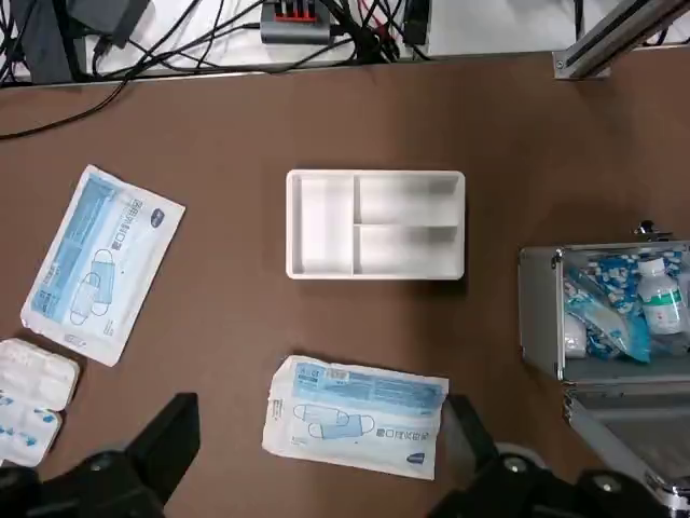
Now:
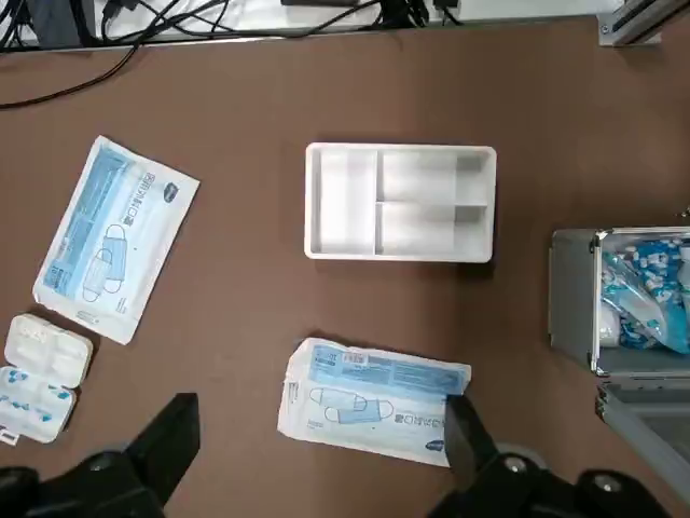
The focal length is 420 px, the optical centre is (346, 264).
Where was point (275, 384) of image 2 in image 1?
[259, 402]
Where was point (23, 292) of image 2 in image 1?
[10, 317]
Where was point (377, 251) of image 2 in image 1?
[356, 271]
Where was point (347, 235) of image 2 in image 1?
[327, 256]
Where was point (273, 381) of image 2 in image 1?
[257, 399]
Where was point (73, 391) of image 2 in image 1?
[59, 414]
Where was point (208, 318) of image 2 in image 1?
[194, 339]
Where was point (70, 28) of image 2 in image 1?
[62, 65]
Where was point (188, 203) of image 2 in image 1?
[174, 228]
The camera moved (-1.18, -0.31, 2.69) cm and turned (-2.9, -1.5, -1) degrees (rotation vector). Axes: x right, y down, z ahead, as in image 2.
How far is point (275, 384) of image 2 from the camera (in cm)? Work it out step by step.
Same point in image 1: (259, 402)
Lens distortion: small
With the camera's turn undone = (259, 402) rotated by (2.9, 1.5, 1) degrees = (269, 377)
Disparity in y = 377 - 384 = -7 px, too small to triangulate
Estimated depth: about 57.6 cm
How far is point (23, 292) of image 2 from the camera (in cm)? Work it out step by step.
Same point in image 1: (10, 317)
Lens distortion: small
With the camera's turn undone = (10, 317) rotated by (2.9, 1.5, 1) degrees = (29, 289)
Disparity in x = 29 - 23 = 6 px, too small to triangulate
Estimated depth: about 57.5 cm
